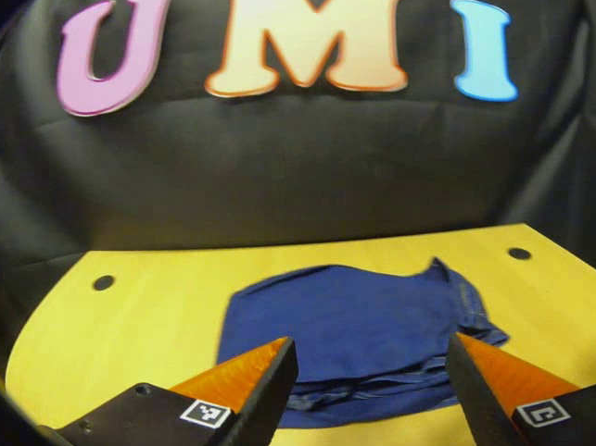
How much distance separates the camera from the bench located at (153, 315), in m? 0.413 m.
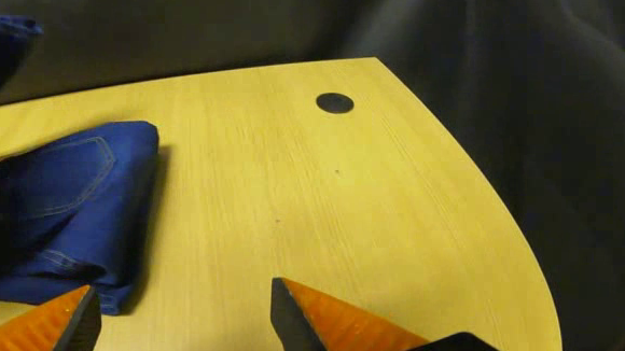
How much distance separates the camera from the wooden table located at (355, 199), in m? 0.377 m.
